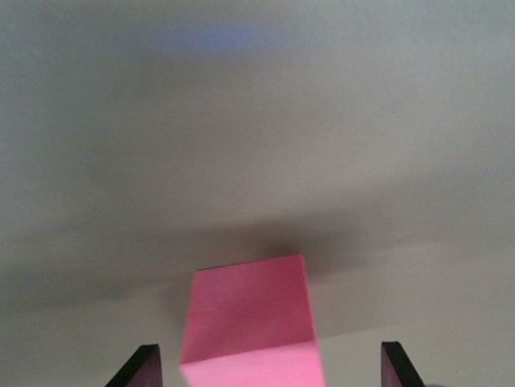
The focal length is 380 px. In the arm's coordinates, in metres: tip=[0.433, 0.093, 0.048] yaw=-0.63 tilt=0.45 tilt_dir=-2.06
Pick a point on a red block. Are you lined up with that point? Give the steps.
Red block: pixel (251, 355)
Going straight down, the gripper lands at: (272, 347)
Offset right in the picture ≈ -0.009 m
Offset up in the picture ≈ 0.001 m
Picture right, in the arm's axes = (cos(yaw), sin(yaw)) = (cos(-0.63), sin(-0.63)) = (0.808, -0.589)
Picture up, in the arm's axes = (-sin(yaw), cos(yaw)) = (0.589, 0.808)
Move = offset right × picture right + offset up × picture up = -0.009 × (0.808, -0.589) + 0.001 × (0.589, 0.808) = (-0.007, 0.006) m
Goal = tip + move = (0.433, 0.093) + (-0.007, 0.006) = (0.426, 0.099) m
Length of the move = √((-0.007)² + 0.006²) = 0.009 m
Lined up (within 0.02 m)? 0.009 < 0.02, so yes
